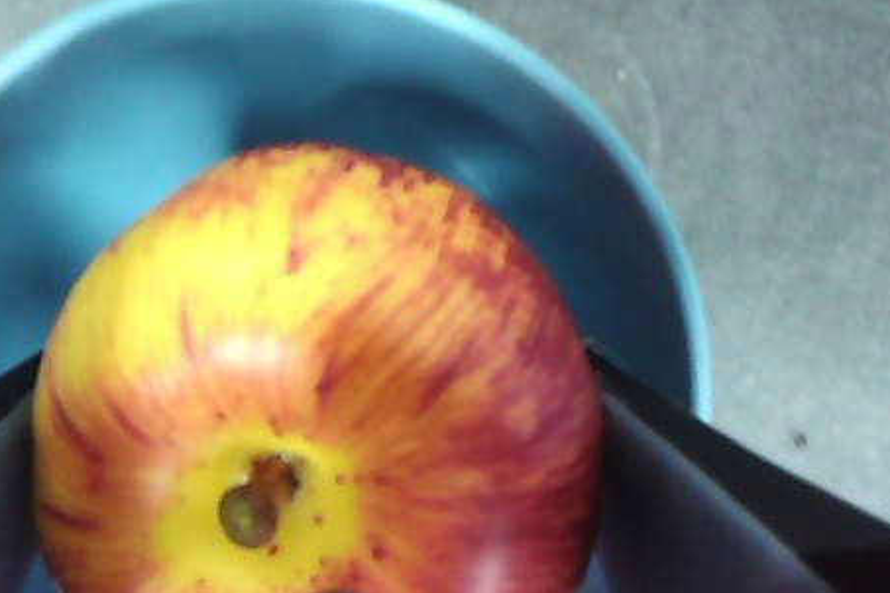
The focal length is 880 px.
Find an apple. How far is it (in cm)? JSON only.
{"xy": [317, 387], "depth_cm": 8.8}
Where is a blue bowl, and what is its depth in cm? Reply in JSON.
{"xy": [181, 71], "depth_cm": 14.4}
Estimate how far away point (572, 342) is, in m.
0.100
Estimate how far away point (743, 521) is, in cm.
8.6
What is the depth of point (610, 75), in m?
0.174
